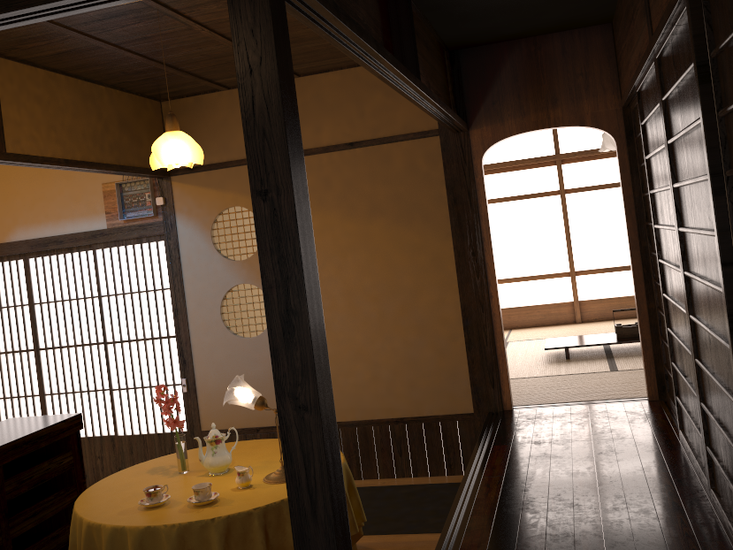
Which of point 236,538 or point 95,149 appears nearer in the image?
point 236,538

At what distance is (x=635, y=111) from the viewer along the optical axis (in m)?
5.15

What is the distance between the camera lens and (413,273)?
570 centimetres

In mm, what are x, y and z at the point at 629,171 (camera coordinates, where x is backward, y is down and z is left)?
(-5270, -705, -1788)

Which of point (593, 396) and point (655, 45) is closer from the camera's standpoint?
point (655, 45)

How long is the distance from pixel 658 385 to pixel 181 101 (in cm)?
407

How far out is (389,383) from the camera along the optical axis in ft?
19.1

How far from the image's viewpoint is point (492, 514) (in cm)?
367

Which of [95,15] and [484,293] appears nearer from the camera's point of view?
[95,15]

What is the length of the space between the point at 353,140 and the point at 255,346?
174 centimetres

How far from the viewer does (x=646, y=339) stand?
17.5ft

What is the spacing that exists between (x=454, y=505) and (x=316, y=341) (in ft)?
7.54

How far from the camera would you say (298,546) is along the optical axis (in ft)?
6.06

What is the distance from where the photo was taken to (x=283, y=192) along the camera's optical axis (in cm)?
179

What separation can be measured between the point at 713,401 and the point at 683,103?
1.20m

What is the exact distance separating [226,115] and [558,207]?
28.8 ft

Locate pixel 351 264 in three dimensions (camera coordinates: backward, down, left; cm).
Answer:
(-581, -8, 11)

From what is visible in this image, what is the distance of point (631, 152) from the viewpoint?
526cm

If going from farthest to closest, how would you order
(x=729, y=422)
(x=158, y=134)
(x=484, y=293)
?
(x=158, y=134), (x=484, y=293), (x=729, y=422)

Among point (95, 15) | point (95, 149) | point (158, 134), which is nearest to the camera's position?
point (95, 15)

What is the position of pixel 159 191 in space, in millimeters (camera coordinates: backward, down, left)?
(-6146, -657, 1625)

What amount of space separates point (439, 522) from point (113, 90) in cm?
362

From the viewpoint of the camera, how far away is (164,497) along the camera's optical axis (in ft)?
12.0
